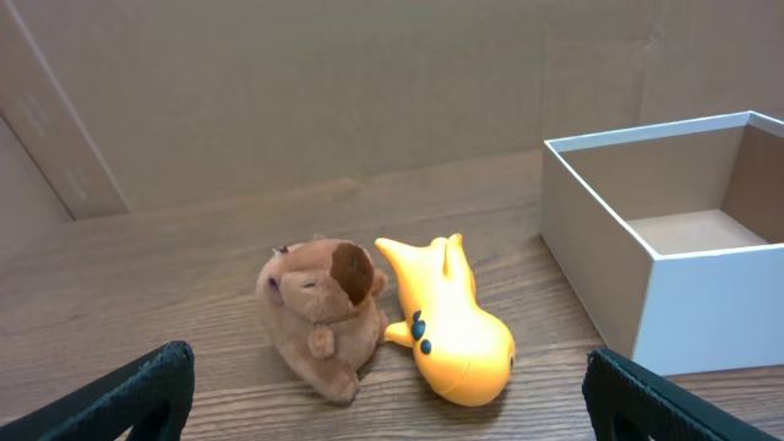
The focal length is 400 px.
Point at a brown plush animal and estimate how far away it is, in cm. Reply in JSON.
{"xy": [320, 283], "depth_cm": 24.7}
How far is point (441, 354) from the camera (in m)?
0.235
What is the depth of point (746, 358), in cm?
24.5
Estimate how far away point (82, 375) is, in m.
0.341
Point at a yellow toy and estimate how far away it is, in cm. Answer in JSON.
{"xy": [461, 341], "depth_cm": 23.8}
